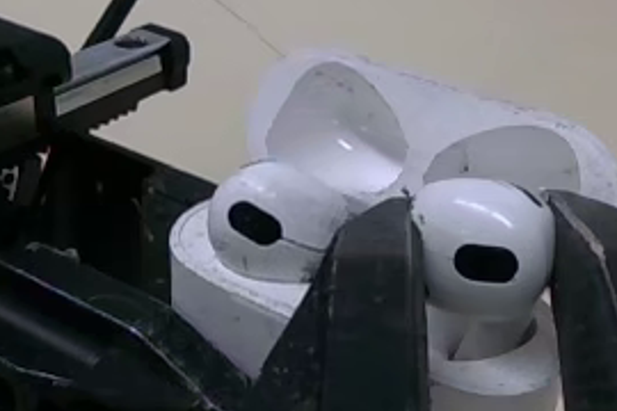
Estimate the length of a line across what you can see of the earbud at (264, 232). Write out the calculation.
Physical size ≈ 1.3 cm
Edge pixels: (240, 272), (301, 173)
Apparent size = √((301 − 240)² + (272 − 173)²) = 116 px
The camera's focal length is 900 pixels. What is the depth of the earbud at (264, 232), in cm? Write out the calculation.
Depth = focal length × physical size ÷ apparent size = 900 × 1.3 ÷ 116 = 10.1 cm
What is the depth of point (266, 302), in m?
0.101
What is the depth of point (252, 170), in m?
0.106
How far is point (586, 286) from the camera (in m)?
0.081
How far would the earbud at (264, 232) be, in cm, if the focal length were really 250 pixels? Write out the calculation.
Depth = focal length × physical size ÷ apparent size = 250 × 1.3 ÷ 116 = 2.8 cm
